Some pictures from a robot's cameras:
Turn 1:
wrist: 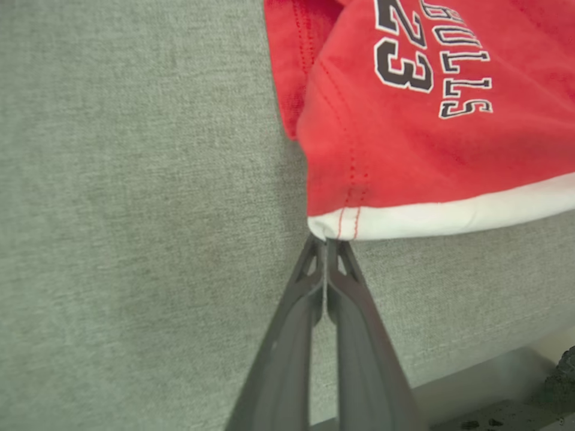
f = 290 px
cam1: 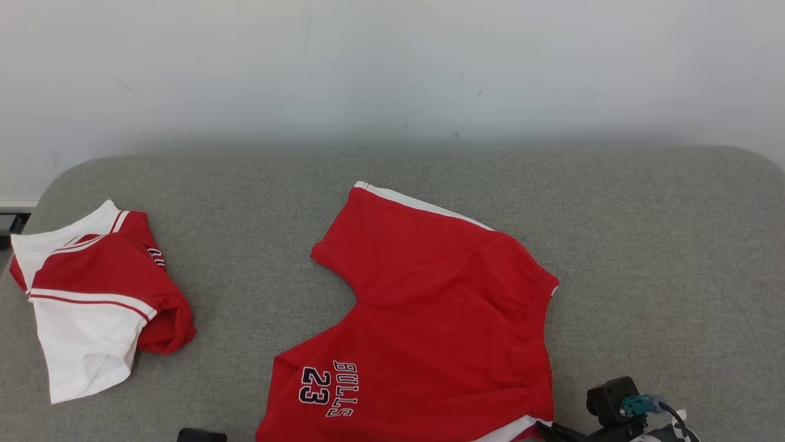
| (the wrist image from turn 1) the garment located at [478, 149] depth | 0.108 m |
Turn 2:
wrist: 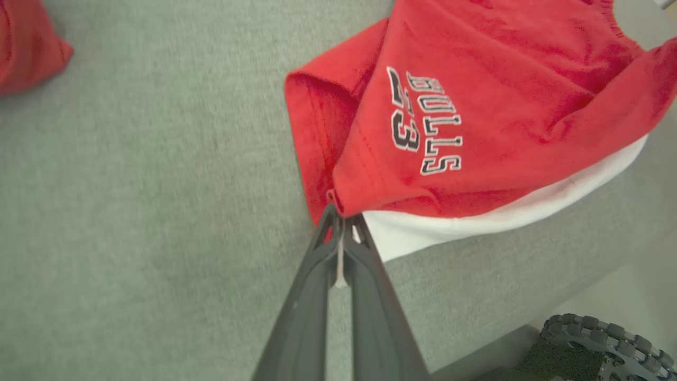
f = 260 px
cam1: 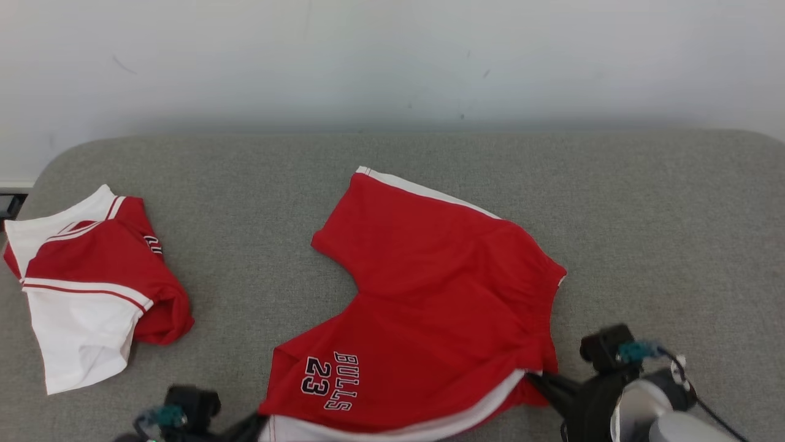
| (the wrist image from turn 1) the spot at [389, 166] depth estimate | 0.095 m |
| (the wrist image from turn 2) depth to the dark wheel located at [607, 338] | 0.324 m |
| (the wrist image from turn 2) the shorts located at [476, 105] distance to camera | 0.156 m |
